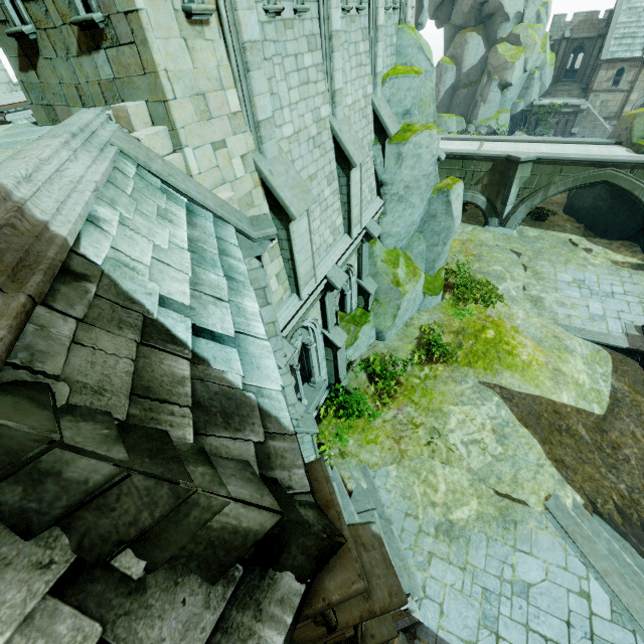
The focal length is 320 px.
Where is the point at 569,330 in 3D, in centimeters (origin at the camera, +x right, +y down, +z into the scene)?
(1182, 41, 1541)

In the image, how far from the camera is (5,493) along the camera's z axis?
1137 millimetres

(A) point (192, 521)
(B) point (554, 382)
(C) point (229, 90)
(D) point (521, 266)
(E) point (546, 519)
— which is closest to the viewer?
(A) point (192, 521)

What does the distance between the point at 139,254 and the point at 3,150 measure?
4191 mm

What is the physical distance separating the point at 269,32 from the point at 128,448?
747 centimetres

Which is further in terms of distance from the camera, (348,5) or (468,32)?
(468,32)

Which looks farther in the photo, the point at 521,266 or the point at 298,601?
the point at 521,266

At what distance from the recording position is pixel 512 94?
135ft

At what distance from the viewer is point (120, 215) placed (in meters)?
2.89

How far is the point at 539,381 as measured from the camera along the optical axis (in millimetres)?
12992

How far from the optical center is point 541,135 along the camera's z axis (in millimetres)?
40344

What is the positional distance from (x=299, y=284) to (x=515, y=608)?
400 inches

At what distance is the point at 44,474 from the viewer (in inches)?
46.9

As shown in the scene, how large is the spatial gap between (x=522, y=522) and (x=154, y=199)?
12.6 m

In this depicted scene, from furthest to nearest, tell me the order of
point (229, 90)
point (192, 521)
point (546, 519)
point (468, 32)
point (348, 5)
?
point (468, 32) > point (546, 519) > point (348, 5) > point (229, 90) > point (192, 521)

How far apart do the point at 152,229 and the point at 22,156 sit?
1048 mm

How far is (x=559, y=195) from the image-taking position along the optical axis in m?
26.1

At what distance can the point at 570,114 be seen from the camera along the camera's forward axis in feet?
128

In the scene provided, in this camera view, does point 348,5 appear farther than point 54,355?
Yes

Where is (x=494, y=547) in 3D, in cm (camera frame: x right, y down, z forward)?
(505, 661, 942)

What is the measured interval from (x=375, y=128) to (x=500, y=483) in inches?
498

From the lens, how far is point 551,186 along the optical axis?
19906mm

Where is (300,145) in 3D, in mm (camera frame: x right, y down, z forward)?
(-503, -4103, 7480)
